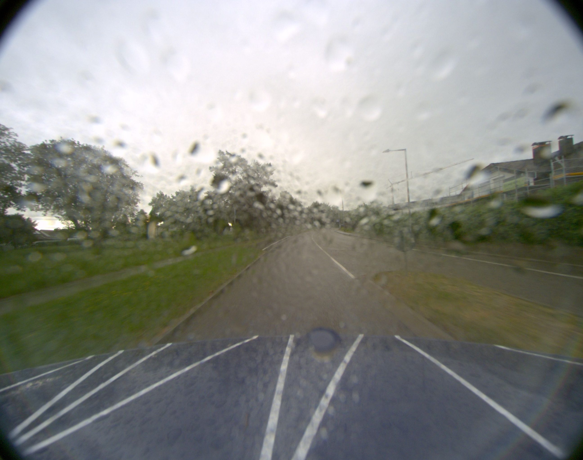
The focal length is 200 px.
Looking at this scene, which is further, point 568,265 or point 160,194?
point 160,194

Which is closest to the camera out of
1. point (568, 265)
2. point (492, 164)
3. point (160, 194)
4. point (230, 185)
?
point (568, 265)

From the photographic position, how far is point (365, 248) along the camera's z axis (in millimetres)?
15471

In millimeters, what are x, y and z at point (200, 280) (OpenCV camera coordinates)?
(-2746, 1450, 6133)

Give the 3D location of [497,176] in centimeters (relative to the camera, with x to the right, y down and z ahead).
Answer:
(2010, -549, 2008)

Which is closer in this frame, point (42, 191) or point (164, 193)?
point (42, 191)

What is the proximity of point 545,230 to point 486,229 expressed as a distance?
253cm

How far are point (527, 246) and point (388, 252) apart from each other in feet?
19.4

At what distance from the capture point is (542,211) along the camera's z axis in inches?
349

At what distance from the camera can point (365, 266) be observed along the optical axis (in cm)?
874

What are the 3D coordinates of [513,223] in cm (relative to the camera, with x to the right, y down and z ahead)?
(1103, -44, 1023)

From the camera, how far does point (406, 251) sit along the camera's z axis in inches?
210

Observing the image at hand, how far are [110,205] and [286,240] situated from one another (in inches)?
814

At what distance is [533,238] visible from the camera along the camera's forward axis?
9.22 meters

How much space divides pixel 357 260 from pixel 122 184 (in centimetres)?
2644

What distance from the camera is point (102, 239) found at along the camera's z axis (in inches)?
910

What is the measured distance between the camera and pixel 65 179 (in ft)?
61.4

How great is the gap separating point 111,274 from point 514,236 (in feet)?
60.1

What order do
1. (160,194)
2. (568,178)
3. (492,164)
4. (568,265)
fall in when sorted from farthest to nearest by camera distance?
(160,194), (492,164), (568,178), (568,265)

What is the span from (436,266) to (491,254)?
403 centimetres

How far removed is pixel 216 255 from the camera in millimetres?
10943

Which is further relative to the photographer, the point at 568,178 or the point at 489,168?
the point at 489,168

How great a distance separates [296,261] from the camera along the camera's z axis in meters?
10.4
